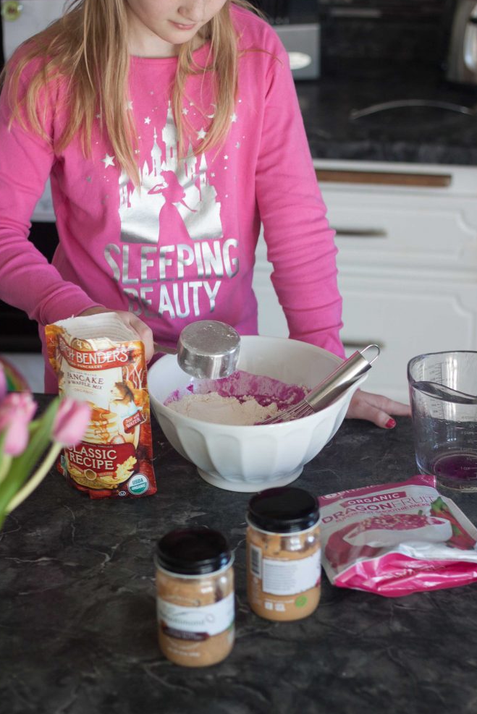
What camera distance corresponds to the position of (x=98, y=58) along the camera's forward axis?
117 cm

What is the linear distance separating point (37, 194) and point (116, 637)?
703 mm

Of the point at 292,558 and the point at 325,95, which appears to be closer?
the point at 292,558

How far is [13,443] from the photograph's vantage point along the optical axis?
0.54 meters

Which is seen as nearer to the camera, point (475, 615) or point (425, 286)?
point (475, 615)

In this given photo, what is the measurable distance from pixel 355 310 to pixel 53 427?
1.54 meters

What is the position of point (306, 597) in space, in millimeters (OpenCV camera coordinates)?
(58, 205, 745)

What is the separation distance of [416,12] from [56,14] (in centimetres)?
108

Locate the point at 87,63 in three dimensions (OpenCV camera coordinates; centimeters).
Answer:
(-20, -39, 116)

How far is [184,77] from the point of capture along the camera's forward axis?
3.96 ft

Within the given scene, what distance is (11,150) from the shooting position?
118 centimetres

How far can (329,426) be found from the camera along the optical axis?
92 centimetres

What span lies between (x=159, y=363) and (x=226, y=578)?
0.42m

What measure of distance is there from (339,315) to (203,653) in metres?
0.72

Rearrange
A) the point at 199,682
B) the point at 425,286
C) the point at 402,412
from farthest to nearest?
the point at 425,286 > the point at 402,412 > the point at 199,682

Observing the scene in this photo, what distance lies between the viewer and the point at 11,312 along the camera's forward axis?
85.3 inches

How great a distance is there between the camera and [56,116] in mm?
1182

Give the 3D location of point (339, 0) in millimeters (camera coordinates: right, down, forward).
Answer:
(291, -1026, 2512)

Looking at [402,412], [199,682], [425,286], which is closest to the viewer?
[199,682]

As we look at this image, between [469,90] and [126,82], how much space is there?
1.29 m

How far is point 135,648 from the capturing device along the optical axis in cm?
72

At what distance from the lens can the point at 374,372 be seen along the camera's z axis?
2134mm

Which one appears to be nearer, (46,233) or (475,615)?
(475,615)
